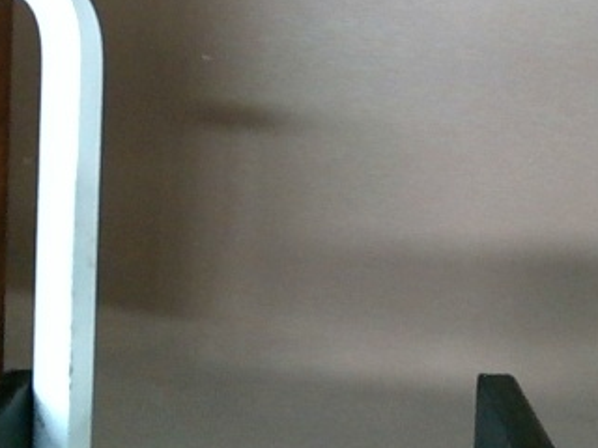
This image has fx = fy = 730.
1. Please give the three-axis offset from the jaws to the white handle at 62,239.
The move is 3.6 cm left, 4.2 cm up and 2.7 cm back.
